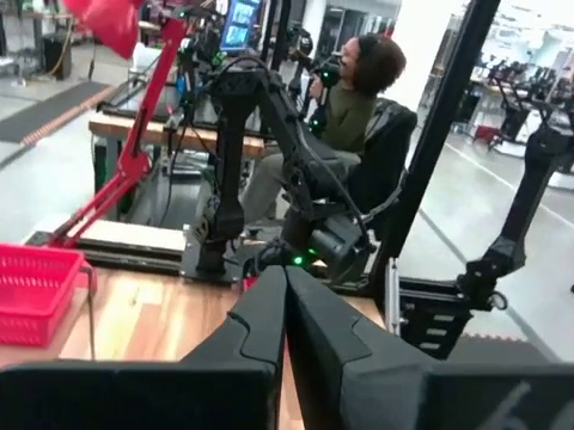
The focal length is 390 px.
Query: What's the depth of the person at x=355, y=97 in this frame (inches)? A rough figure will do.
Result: 75 inches.
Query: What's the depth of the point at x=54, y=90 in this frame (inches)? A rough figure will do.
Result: 193 inches.
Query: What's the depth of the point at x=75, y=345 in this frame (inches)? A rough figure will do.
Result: 23 inches.
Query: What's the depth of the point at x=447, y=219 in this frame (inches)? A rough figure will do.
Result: 143 inches.
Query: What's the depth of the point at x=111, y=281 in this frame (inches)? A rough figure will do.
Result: 29 inches.
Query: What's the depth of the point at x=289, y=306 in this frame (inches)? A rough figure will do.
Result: 3 inches.
